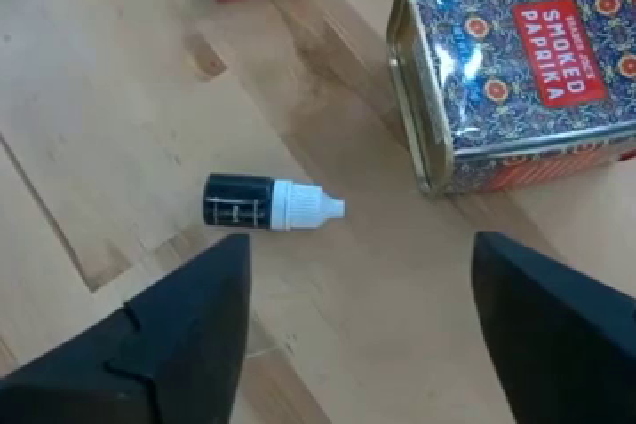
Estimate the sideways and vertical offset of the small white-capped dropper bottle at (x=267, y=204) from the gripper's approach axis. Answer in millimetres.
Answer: Left 28 mm, down 25 mm.
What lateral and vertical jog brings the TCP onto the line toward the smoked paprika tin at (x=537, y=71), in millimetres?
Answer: Right 58 mm, up 21 mm.
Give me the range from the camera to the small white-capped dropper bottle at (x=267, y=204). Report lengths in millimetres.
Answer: Approximately 197 mm.
